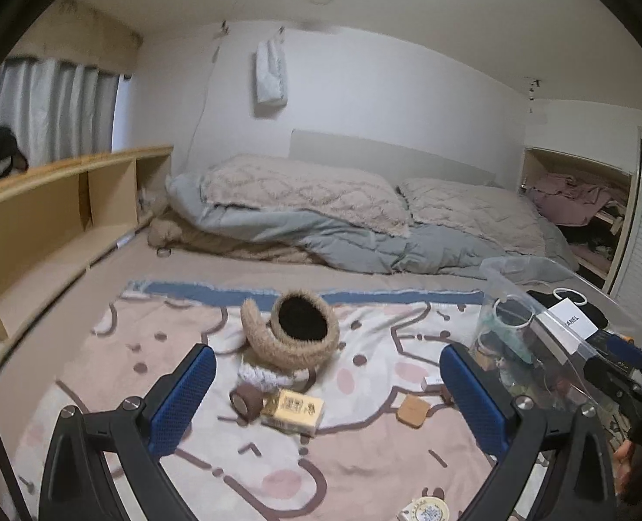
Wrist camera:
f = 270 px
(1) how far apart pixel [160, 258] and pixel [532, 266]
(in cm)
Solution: 96.2 cm
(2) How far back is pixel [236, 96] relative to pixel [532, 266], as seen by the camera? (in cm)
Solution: 53.0 cm
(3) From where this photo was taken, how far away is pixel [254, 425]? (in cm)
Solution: 29.5 cm
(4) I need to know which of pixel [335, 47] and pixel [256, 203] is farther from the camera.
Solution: pixel [335, 47]
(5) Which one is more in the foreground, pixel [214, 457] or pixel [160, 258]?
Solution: pixel [214, 457]
